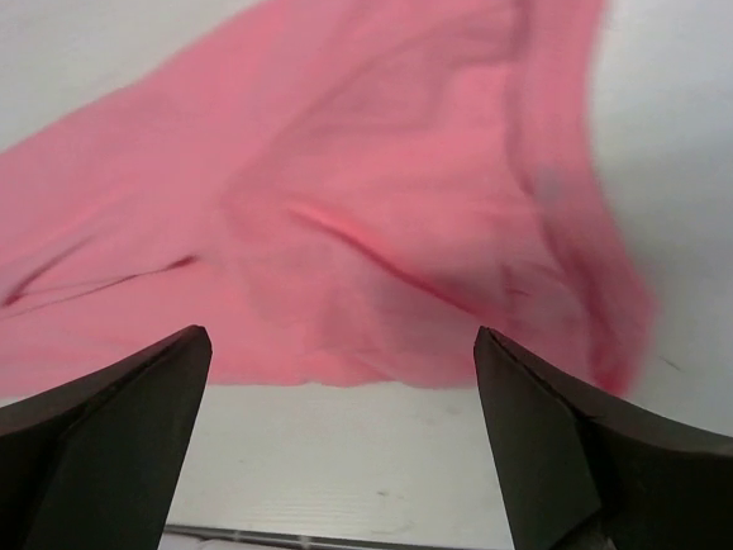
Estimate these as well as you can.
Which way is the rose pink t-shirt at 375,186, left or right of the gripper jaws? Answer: right
